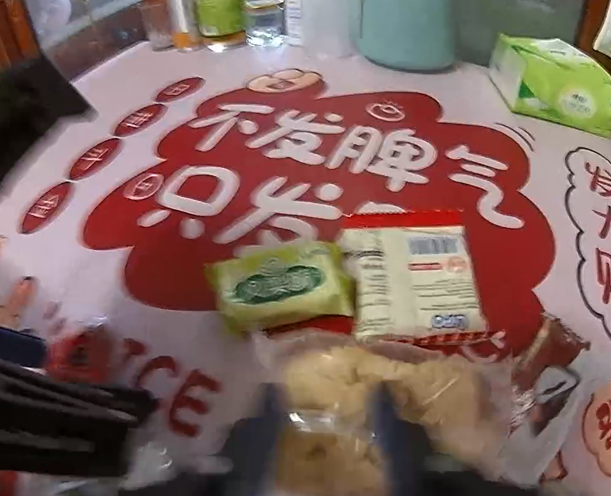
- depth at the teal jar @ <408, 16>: 13.1 inches
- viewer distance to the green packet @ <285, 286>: 7.0 inches
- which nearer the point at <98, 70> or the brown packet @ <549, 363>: The brown packet @ <549, 363>
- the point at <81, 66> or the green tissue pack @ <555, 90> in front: The green tissue pack @ <555, 90>
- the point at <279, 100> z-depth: 13.5 inches
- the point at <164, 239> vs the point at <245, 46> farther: The point at <245, 46>
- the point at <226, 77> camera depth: 15.7 inches
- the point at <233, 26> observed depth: 17.7 inches
